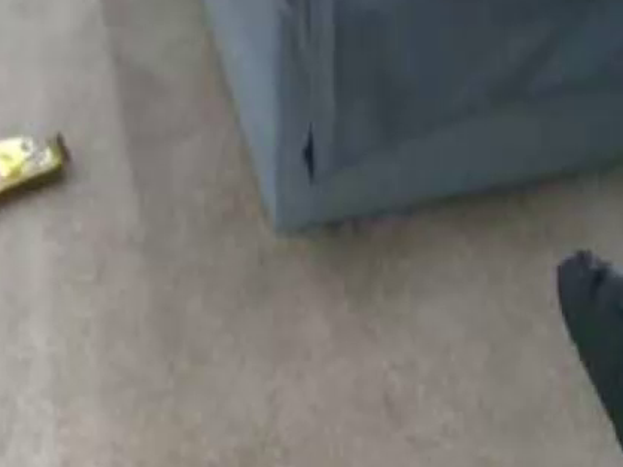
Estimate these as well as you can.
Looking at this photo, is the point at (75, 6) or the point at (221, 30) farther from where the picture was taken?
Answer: the point at (75, 6)
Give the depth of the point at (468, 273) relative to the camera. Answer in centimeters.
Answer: 62.9cm
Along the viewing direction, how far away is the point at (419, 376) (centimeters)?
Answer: 56.5cm
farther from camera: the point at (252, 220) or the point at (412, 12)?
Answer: the point at (252, 220)
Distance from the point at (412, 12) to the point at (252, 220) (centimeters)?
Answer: 23.8cm
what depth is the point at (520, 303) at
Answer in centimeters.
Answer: 61.1cm
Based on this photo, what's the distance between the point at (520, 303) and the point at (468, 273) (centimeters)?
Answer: 4.4cm
